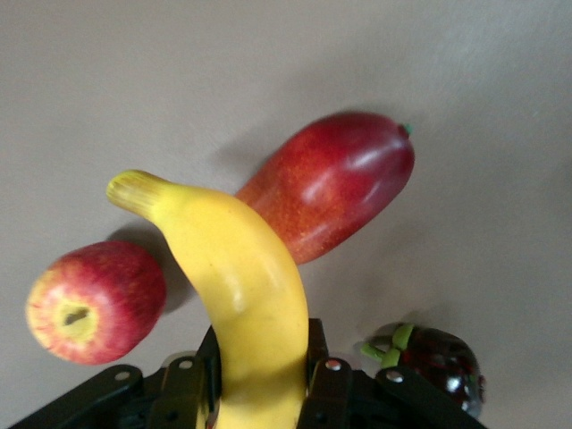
### How far into the scene is the banana @ (241,286), counting from the camera? Reply in plain English.
Its depth is about 0.124 metres.

### which one closer to camera, the spot at pixel (312,132) or the spot at pixel (395,62)? Reply in plain English.
Going with the spot at pixel (312,132).

### What depth does the camera see the spot at pixel (222,222) at? Reply in plain English.
Its depth is about 0.129 metres.

### Please report the distance between the lens and the spot at pixel (336,335). Reply in plain English.
0.252 metres.

### Range to the spot at pixel (128,132)? Reply in plain English.
Its depth is about 0.230 metres.

### Tell me the distance from the viewpoint to the spot at pixel (180,70). Reply in plain English.
It's 0.219 metres away.

### Estimate the distance that separates the spot at pixel (222,222) and the banana @ (241,286). Reply in plain English.
Estimated: 0.025 metres.

